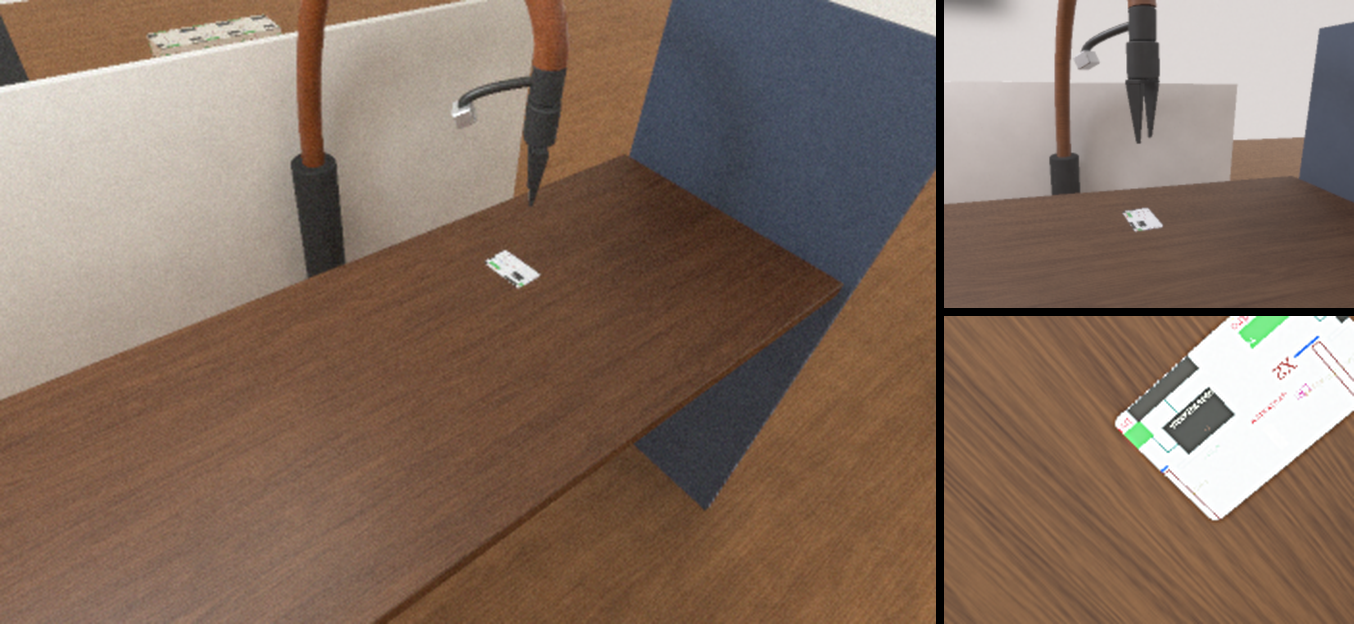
[request] What's the distance from my viewpoint to the card at (1256, 391)? No need to be exact. Use a full sentence.
[reply] The camera depth at the card at (1256, 391) is 11 inches.
[request] Estimate how far from the lens pixel (1154, 603) is. No need to be exact. Use a full sentence.
[reply] Looking through the camera, pixel (1154, 603) is about 13 inches away.
[request] What's the camera depth reading for pixel (1316, 562)? No need to be exact. Use a full sentence.
[reply] Judging by eye, pixel (1316, 562) is 12 inches from the camera.
